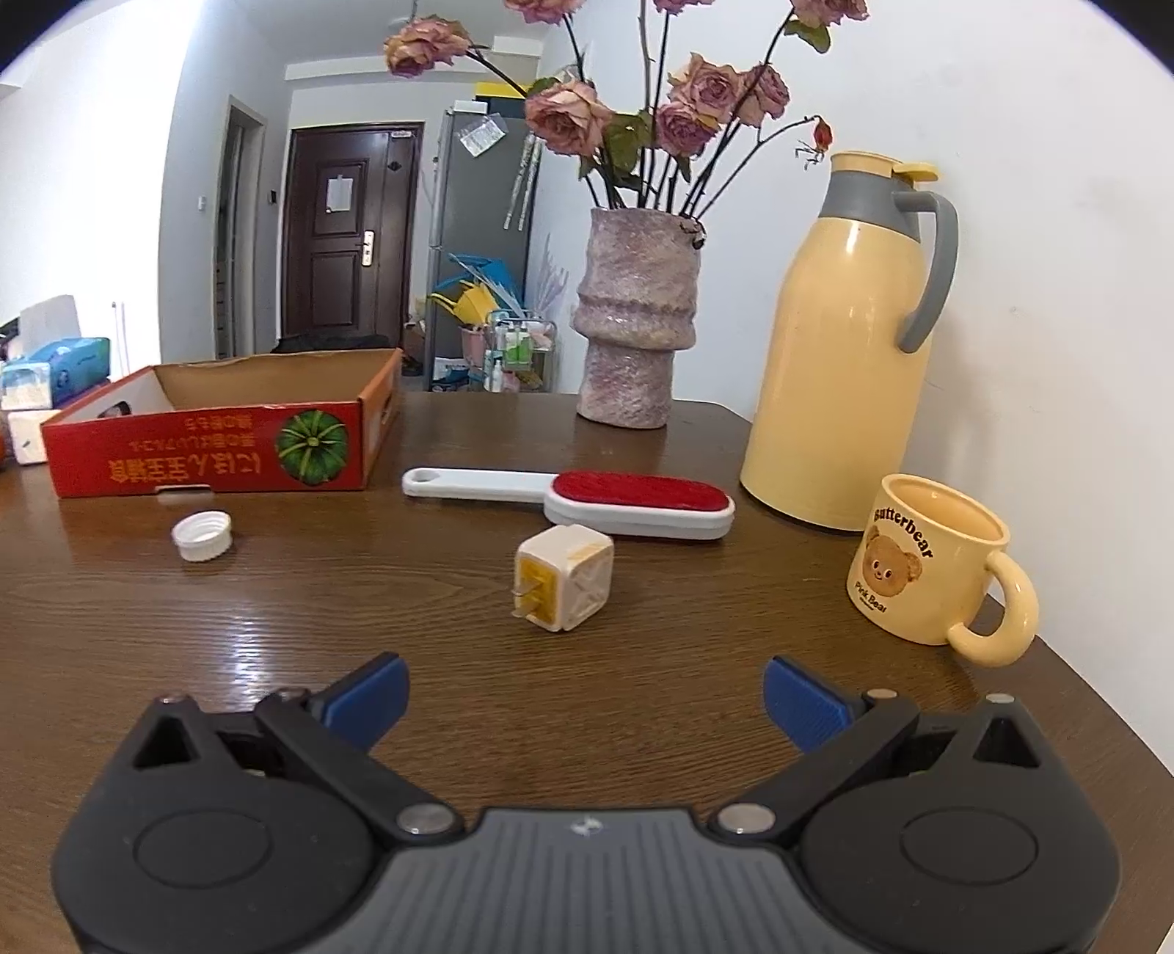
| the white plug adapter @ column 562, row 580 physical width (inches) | 2.0 |
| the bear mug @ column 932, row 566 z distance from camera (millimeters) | 266 |
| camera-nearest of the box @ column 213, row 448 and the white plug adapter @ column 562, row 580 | white plug adapter |
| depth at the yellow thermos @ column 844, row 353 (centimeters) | 35.9 |
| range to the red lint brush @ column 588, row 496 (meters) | 0.355 |
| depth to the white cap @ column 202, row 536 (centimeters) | 27.6 |
